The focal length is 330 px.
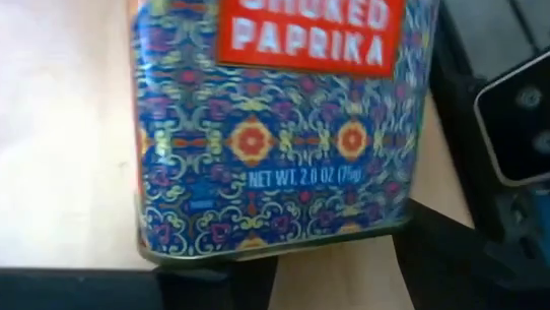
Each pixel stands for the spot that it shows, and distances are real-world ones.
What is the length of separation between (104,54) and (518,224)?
6.81 inches

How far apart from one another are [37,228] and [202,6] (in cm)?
8.2

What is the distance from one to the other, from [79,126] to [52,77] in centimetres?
2.0

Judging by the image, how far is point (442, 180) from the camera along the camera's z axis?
0.455 feet

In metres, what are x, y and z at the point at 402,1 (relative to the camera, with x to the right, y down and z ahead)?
(0.025, -0.030, 0.062)

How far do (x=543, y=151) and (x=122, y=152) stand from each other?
14.9cm

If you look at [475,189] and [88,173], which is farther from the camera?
[475,189]

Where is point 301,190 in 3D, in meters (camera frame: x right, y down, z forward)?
(0.005, 0.007, 0.061)

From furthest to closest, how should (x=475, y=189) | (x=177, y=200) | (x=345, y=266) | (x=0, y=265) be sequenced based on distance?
1. (x=475, y=189)
2. (x=345, y=266)
3. (x=0, y=265)
4. (x=177, y=200)

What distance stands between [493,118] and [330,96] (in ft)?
0.361

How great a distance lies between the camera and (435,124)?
15.1 centimetres

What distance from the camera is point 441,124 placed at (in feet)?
0.500

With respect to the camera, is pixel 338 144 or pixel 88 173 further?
pixel 88 173

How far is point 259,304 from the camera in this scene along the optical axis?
80mm

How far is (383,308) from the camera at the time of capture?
110mm

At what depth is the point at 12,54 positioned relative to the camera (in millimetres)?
110

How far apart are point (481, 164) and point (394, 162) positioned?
0.312 ft

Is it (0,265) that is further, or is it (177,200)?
(0,265)

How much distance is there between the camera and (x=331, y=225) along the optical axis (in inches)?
2.56

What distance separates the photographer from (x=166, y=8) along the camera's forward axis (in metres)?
0.049

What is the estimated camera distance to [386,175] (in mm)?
68

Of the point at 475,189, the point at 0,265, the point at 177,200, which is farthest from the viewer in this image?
the point at 475,189

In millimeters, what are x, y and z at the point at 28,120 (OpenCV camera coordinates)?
(-75, -11, 104)
